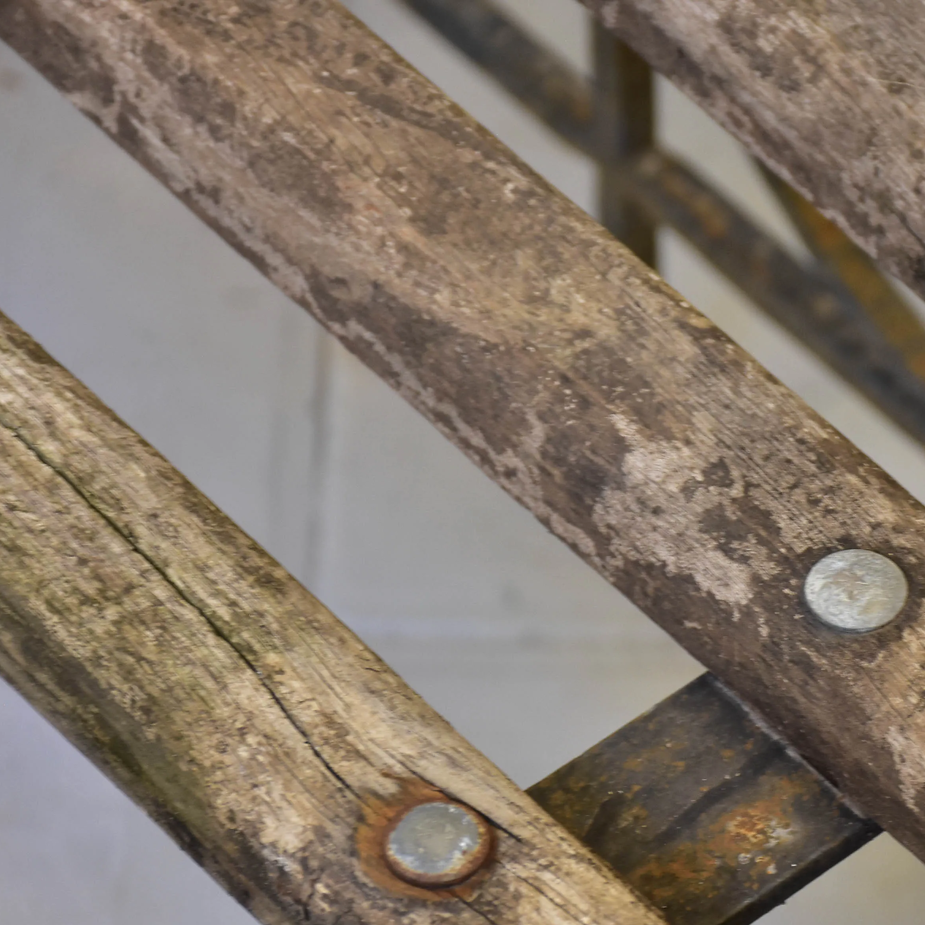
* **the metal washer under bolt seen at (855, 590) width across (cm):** 2.0
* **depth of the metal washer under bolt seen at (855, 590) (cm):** 51.3
